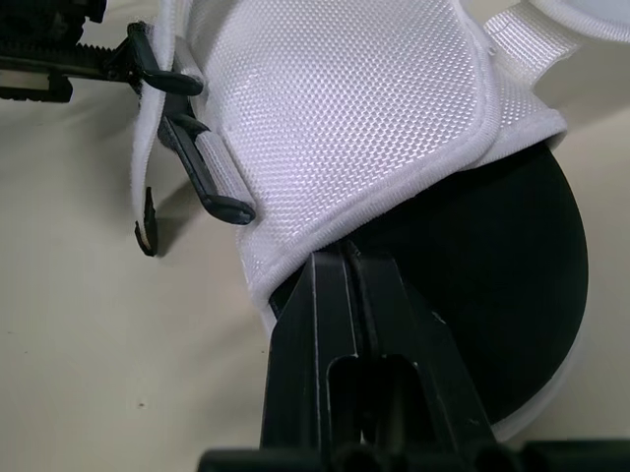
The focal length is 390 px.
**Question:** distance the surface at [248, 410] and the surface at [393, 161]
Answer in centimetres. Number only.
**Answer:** 7

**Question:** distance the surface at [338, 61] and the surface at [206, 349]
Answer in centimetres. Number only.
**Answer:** 9

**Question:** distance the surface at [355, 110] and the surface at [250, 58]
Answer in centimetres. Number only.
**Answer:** 4

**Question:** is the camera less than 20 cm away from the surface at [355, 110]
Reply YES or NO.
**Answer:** YES

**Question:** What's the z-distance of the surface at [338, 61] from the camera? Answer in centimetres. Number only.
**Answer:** 10

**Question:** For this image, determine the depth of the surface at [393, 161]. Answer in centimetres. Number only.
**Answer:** 9

